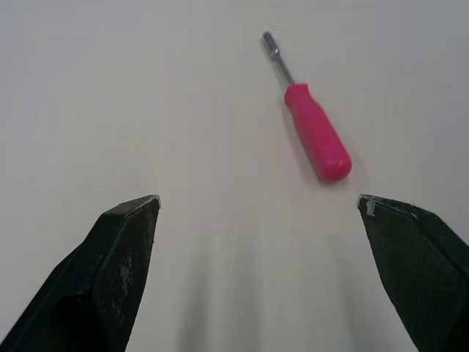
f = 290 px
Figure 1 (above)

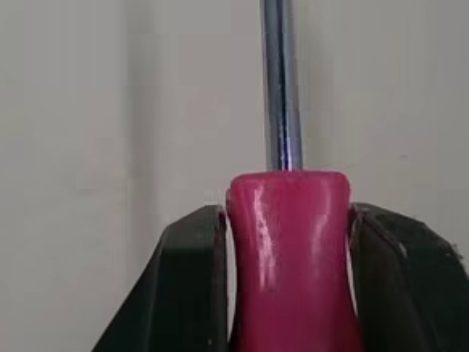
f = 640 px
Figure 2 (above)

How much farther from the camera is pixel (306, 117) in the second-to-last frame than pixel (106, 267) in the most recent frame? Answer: 4.2 cm
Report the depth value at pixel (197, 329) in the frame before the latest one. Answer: ~14.3 cm
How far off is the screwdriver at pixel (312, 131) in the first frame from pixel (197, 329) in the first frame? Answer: ~13.7 cm
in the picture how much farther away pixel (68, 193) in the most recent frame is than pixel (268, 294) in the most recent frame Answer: ~8.7 cm
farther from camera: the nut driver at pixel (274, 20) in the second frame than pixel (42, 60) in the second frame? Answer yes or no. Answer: No
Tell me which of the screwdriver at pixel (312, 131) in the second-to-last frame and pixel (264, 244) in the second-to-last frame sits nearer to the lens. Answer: Pixel (264, 244) in the second-to-last frame
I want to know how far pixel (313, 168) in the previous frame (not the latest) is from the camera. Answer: ~19.8 cm
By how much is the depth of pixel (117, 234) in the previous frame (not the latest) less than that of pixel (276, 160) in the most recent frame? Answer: 3.8 cm
